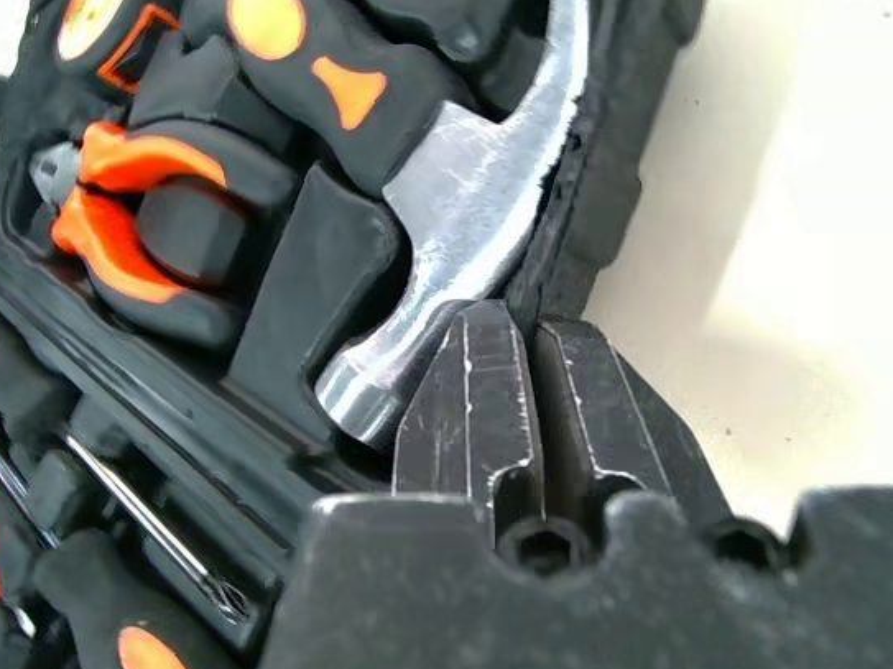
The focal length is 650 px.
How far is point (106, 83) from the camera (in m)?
0.196
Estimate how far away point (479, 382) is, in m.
0.076
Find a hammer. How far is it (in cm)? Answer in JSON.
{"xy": [458, 198], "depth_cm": 10.4}
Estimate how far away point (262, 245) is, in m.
0.153
